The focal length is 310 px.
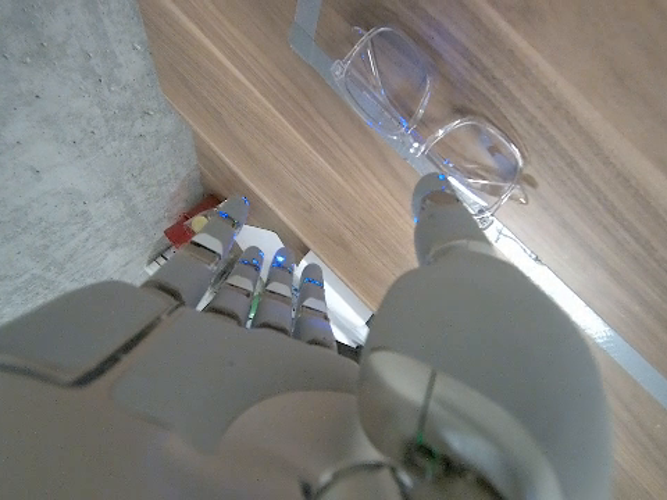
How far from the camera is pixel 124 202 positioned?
57.0cm

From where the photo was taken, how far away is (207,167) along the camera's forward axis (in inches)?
25.20

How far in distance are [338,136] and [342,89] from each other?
4.1 centimetres

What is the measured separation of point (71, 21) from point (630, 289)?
527mm

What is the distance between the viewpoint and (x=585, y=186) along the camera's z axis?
0.172m

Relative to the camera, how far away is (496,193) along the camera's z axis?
0.680ft

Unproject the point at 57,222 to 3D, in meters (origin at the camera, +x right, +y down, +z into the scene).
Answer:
(-0.437, -0.039, 0.483)

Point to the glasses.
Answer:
(389, 86)

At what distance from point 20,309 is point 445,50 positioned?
76.8 cm

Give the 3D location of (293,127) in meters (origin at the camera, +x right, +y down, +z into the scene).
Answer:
(-0.039, -0.111, 0.304)

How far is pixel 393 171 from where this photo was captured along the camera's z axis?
0.256 meters

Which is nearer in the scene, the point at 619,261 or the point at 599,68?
the point at 599,68

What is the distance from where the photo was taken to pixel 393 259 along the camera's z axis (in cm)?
33.5

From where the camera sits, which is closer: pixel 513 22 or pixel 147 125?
pixel 513 22

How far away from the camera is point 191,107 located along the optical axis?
42.5 centimetres

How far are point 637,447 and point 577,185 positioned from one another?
25.4cm

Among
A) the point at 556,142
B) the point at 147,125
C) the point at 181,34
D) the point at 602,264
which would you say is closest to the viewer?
the point at 556,142

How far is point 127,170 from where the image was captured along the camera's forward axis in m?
0.522
